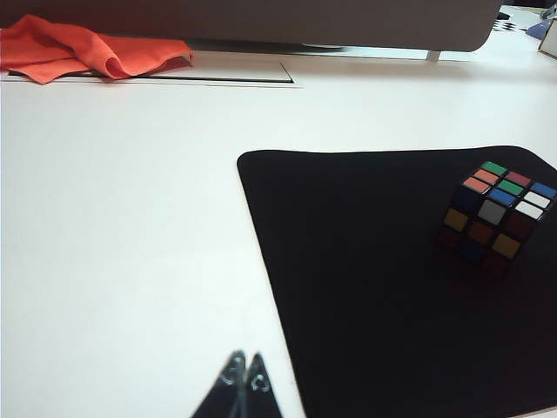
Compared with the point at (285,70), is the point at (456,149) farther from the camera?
No
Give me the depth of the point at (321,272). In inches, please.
Roughly 11.3 inches
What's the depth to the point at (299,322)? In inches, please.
Roughly 9.9 inches
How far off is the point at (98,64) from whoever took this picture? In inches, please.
Roughly 20.0 inches
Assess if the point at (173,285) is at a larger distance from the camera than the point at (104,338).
Yes
